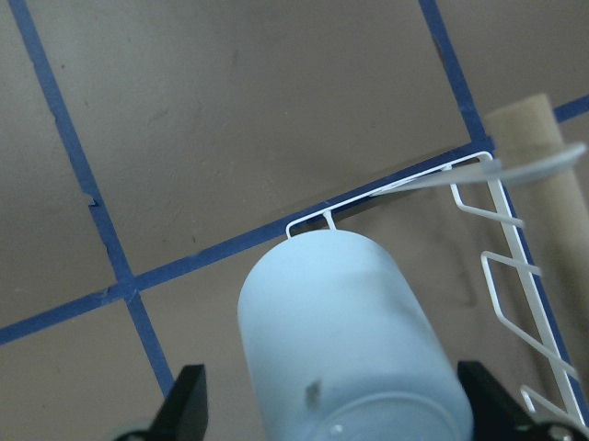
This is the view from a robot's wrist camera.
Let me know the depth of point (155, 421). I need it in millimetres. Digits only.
113
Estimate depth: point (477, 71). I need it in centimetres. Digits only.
26.8
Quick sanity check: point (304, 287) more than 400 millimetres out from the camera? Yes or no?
no
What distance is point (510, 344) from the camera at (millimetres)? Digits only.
269
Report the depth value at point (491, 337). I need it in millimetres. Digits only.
269
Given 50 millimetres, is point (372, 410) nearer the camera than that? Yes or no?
no
